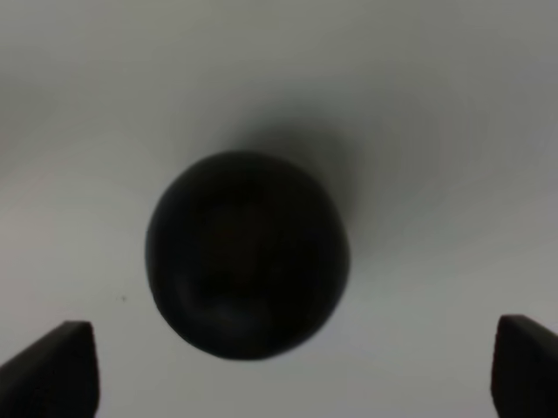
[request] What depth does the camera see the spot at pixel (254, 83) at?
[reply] 17.9 cm
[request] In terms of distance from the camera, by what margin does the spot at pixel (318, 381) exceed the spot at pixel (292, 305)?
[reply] 7.2 cm
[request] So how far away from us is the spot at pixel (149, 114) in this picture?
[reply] 19.0 cm
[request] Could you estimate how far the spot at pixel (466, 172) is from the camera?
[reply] 17.9 cm
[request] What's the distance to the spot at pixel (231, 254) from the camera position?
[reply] 14.7 cm
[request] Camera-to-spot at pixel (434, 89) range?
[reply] 17.0 cm
